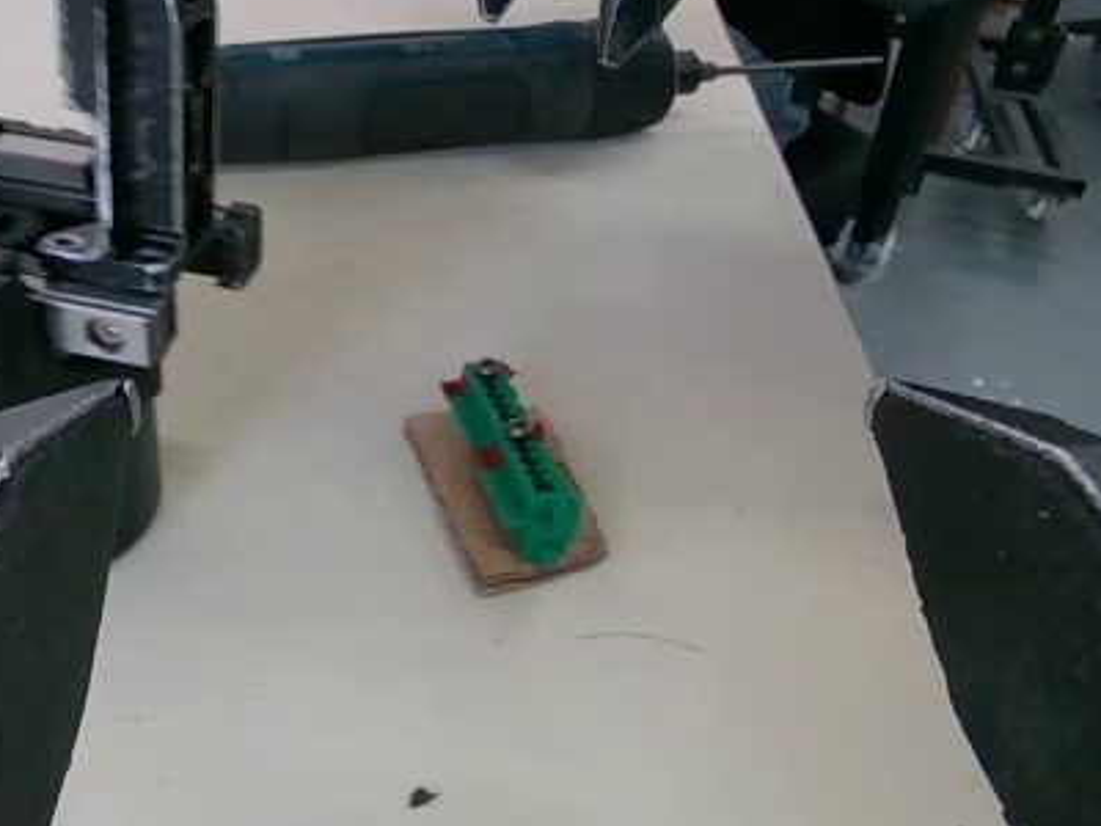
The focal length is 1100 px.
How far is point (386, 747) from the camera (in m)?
0.17
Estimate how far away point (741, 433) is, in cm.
24.3
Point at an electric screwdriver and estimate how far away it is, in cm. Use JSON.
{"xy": [345, 97], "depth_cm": 34.1}
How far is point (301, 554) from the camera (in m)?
0.21
